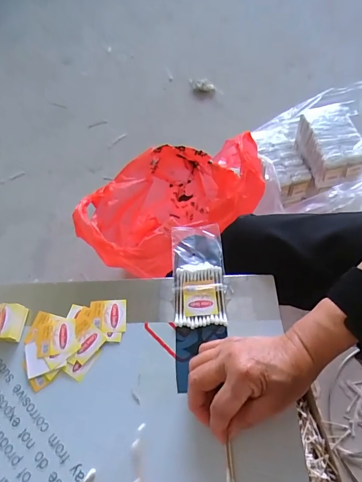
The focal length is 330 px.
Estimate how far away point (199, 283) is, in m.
0.42
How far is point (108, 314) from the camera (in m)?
0.40
